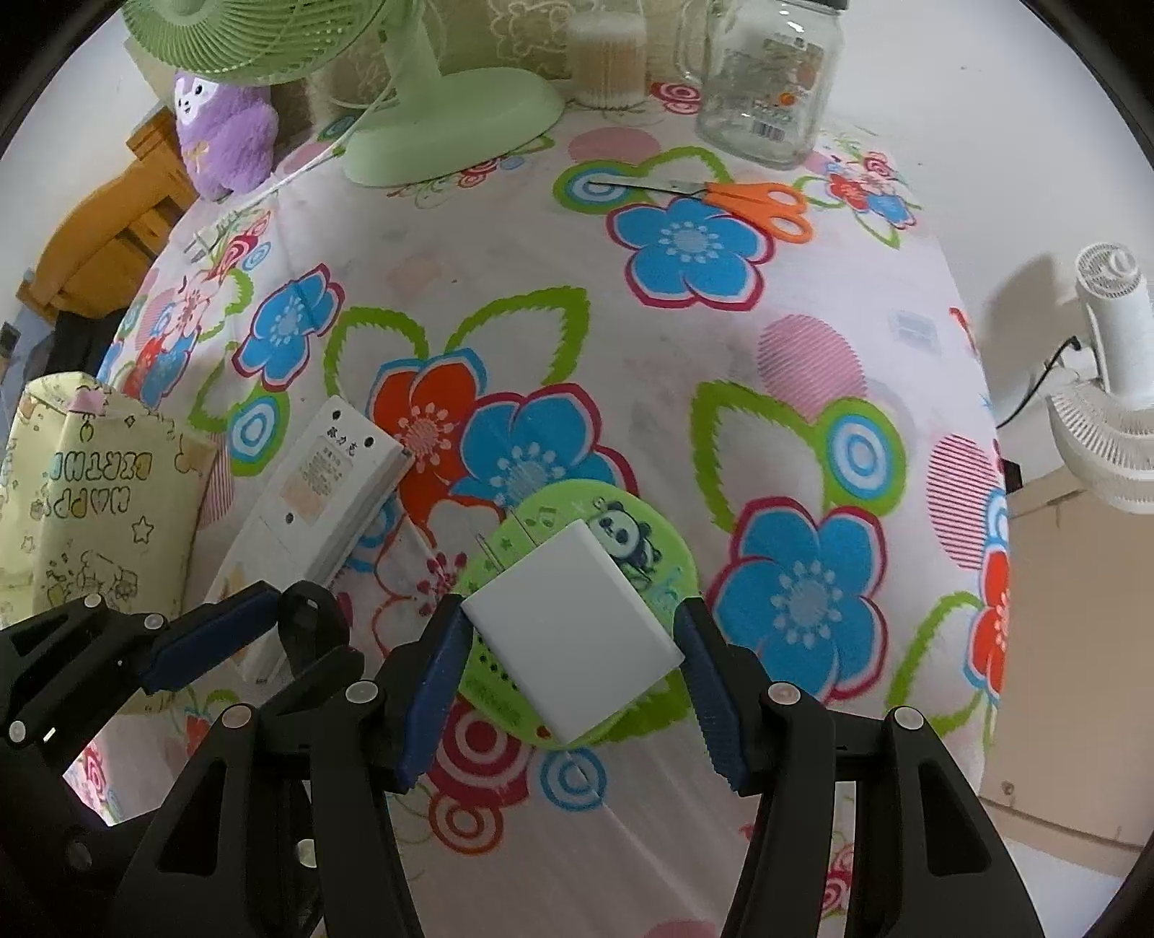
Q1. How must the white charger block @ x=575, y=636 translate in the camera frame (left/right, up/down, forward/back) to arrive where the green perforated panda plate @ x=635, y=535 is? Use inches.
A1. Right 0.8 inches, then up 0.8 inches, then forward 1.8 inches.

Q2. Considering only width, is the white charger block @ x=575, y=636 too wide to pass between fingers opened to 2.2 inches? Write 1 for yes and 0 for no.
A2. 0

